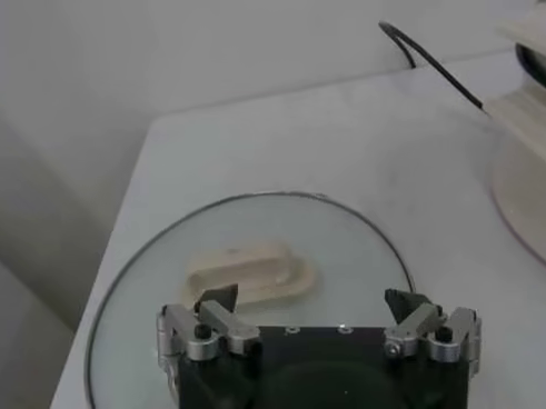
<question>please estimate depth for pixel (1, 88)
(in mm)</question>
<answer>548 mm</answer>
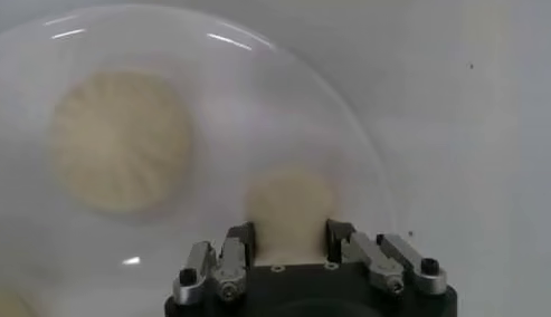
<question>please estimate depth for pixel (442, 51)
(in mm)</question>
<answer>297 mm</answer>
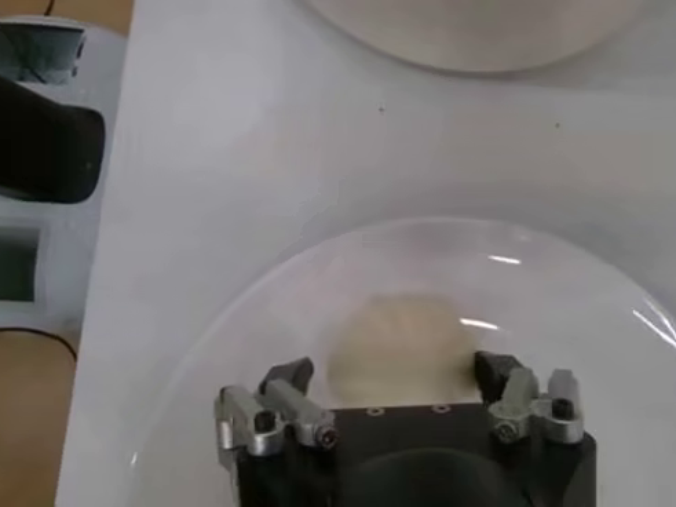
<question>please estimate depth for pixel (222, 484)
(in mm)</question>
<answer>227 mm</answer>
